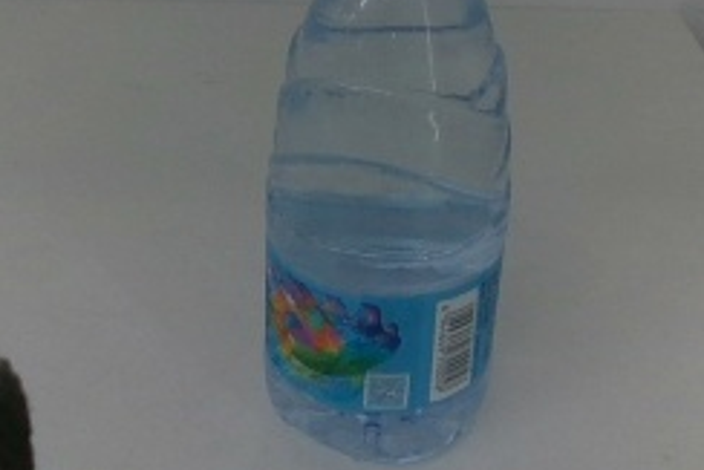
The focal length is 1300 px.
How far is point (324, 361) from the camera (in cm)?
34.4
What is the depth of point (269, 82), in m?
0.576
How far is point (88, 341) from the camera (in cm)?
40.7
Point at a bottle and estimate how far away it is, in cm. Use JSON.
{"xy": [393, 125], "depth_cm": 32.2}
